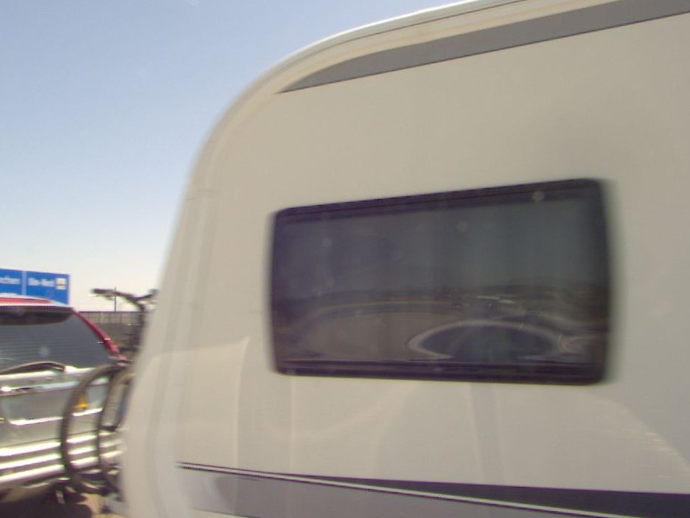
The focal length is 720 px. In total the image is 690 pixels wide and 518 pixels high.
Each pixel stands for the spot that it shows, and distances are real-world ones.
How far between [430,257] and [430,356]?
32 centimetres

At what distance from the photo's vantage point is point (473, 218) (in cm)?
244

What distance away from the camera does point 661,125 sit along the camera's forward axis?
88.1 inches

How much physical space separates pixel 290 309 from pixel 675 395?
1.85 meters

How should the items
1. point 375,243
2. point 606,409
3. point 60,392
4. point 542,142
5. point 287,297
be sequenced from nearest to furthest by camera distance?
point 606,409 → point 542,142 → point 375,243 → point 287,297 → point 60,392

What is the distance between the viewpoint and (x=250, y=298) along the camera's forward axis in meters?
3.45

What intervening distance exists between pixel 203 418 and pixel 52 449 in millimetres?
955

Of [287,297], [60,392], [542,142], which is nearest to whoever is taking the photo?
[542,142]

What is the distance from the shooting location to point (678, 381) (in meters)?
2.23

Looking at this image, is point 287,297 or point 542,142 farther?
point 287,297

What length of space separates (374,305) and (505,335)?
17.6 inches

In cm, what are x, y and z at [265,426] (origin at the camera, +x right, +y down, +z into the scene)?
(-35, 71, 314)

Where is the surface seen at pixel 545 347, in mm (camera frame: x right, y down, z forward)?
(639, 279, 2408)

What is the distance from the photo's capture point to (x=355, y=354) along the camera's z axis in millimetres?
2547

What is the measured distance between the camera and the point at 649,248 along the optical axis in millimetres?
2292

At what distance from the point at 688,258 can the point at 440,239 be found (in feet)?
2.38

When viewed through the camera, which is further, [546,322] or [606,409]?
[546,322]

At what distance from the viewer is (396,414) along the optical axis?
2462 millimetres

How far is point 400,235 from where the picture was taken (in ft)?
8.24

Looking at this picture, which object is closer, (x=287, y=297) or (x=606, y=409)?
(x=606, y=409)

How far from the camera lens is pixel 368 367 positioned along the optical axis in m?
2.52

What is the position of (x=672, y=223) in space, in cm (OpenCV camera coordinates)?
(96, -9, 227)

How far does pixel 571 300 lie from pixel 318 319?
1.27 meters
